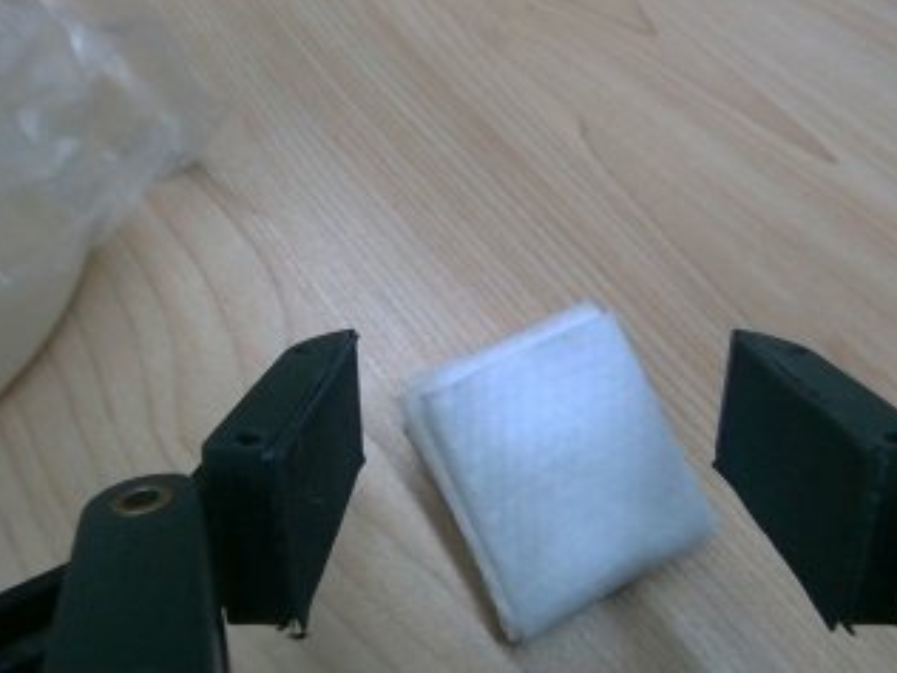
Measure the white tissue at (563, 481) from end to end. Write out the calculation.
True size ≈ 5.0 cm
Edges: (496, 343), (614, 586)
Apparent size = √((614 - 496)² + (586 - 343)²) = 270 px
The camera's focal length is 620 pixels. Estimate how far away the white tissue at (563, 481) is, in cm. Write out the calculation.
Distance from the camera = focal length × true size / apparent size = 620 × 5.0 / 270 = 11.5 cm
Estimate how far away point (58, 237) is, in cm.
12.2
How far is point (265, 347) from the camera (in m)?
0.143
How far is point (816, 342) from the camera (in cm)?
15.2
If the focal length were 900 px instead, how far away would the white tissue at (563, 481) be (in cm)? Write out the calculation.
Distance from the camera = focal length × true size / apparent size = 900 × 5.0 / 270 = 16.7 cm
